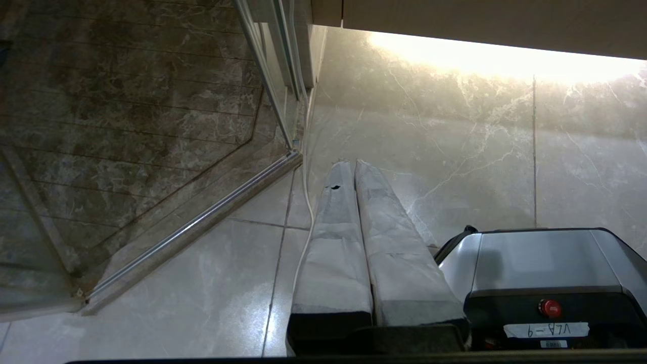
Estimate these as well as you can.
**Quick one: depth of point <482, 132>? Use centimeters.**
85.7cm

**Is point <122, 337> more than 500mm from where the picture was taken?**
yes

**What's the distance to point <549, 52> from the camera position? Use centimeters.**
86.6cm

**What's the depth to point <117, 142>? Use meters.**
0.846m

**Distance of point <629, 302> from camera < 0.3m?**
no

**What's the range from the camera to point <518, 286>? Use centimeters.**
51.8cm

